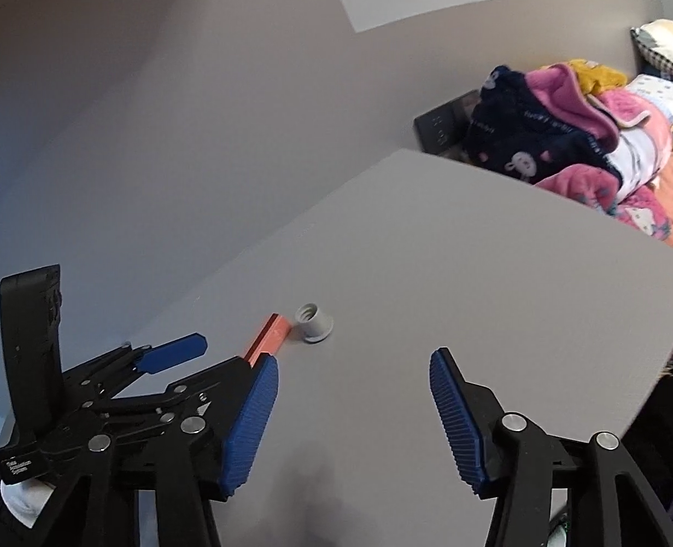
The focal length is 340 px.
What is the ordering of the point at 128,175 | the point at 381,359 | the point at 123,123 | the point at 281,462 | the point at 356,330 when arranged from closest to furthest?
1. the point at 281,462
2. the point at 381,359
3. the point at 356,330
4. the point at 123,123
5. the point at 128,175

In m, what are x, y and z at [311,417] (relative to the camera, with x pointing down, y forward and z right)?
(0.115, 0.252, -0.021)

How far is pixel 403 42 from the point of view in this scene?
45.6cm

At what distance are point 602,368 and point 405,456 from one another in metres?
0.152

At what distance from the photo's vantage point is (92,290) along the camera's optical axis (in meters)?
0.418

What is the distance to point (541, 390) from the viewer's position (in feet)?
0.612

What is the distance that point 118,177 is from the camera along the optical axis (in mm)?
374

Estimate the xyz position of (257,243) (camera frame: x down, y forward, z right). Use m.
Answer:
(-0.047, 0.509, -0.122)

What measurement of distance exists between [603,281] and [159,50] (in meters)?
0.554

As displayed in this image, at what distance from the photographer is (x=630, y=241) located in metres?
0.222

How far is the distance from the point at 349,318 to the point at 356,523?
18.6 centimetres

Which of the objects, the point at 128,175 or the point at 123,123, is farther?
the point at 128,175

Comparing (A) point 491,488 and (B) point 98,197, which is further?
(B) point 98,197

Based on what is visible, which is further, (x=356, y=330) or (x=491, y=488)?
(x=356, y=330)

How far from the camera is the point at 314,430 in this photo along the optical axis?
0.795 feet

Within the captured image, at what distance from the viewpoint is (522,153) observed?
0.438 meters

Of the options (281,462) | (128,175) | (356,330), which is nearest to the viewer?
(281,462)

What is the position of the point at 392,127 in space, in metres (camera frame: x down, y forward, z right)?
(-0.247, 0.525, 0.093)

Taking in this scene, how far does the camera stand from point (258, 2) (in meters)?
0.342

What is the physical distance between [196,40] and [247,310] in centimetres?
36.5

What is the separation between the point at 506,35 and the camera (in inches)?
20.56

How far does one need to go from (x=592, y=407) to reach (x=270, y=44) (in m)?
0.533

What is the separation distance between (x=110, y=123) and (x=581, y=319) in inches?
21.84
